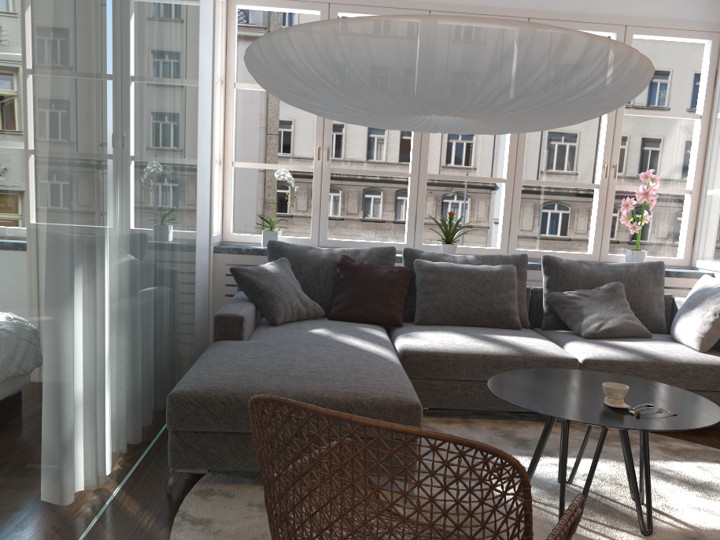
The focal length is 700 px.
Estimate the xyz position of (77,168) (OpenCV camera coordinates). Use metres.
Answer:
(-0.85, -0.30, 2.12)

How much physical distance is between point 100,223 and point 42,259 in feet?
1.59

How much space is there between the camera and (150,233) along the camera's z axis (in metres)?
3.01

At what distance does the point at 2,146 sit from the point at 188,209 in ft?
7.12

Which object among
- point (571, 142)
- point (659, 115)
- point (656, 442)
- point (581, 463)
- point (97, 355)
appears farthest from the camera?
point (571, 142)

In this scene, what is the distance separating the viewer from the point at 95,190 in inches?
90.2

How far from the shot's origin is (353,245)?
504 centimetres

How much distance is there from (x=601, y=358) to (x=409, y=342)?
102 centimetres

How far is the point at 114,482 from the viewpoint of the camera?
8.43 feet

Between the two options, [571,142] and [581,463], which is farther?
[571,142]

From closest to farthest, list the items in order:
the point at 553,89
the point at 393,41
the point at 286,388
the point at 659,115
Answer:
the point at 393,41, the point at 553,89, the point at 286,388, the point at 659,115

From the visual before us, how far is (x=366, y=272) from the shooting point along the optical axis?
4289 millimetres

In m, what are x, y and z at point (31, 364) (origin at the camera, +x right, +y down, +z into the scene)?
(-0.86, 0.25, 1.81)

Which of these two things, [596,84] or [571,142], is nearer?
[596,84]

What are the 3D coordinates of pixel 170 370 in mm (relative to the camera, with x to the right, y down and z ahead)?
(-952, 504, 3474)

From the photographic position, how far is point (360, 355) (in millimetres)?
3233

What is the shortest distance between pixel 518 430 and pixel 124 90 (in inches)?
97.1

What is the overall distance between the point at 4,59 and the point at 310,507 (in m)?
1.23

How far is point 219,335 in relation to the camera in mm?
3490

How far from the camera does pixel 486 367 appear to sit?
3.60 m

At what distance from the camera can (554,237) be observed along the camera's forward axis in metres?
53.1

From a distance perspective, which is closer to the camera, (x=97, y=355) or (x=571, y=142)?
(x=97, y=355)

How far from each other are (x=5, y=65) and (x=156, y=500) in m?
1.60
